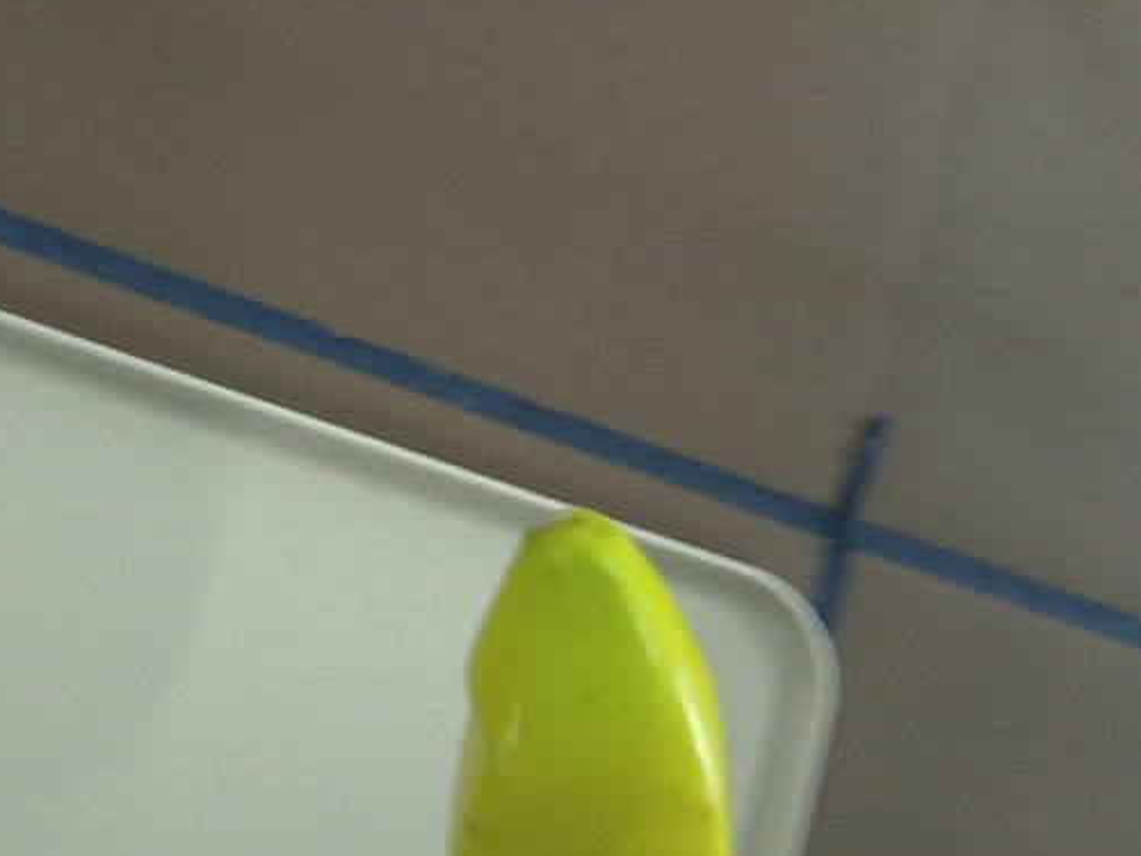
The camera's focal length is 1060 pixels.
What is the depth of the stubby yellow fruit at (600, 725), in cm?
11.0
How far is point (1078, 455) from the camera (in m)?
0.302
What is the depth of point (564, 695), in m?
0.106
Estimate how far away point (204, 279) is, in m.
0.287
